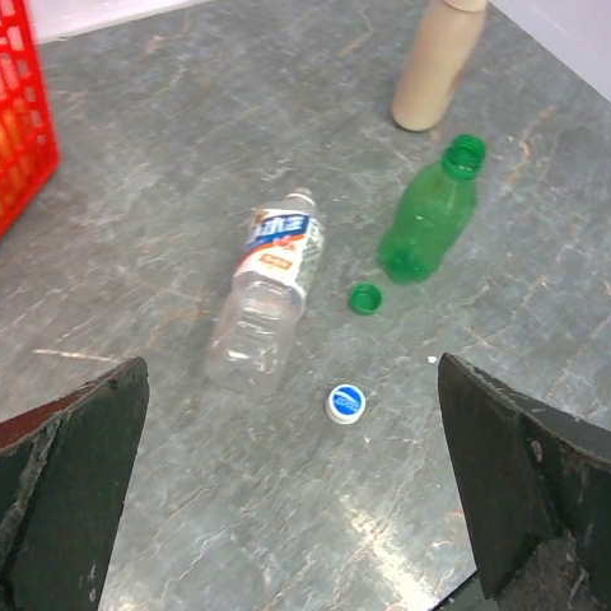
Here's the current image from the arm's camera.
**Question:** To grab the green bottle @ 437,204, should the gripper move toward the right or left side of the image?
**Answer:** Right.

**Question:** Suppose two copies of the green bottle @ 437,204 slid sideways at the same speed in opposite directions. Which way, right or left, is the one that exits the photo first going?
**Answer:** Right.

